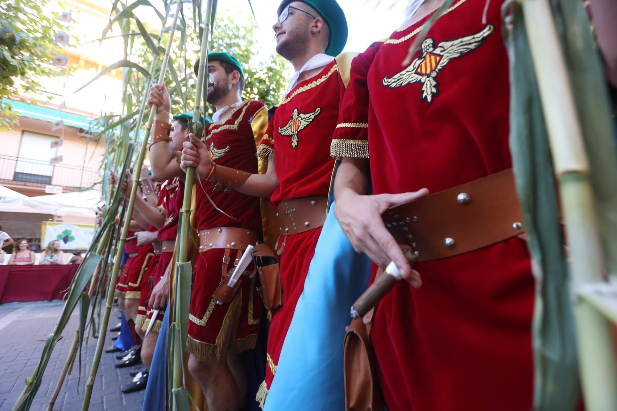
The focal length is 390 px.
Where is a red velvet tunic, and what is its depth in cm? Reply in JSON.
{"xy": [300, 180], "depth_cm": 120.0}
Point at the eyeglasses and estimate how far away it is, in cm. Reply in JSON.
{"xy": [287, 14], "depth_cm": 147.6}
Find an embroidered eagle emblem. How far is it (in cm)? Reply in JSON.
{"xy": [435, 62], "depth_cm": 70.9}
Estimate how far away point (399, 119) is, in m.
0.75
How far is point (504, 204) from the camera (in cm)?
60.3
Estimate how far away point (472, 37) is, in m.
0.68
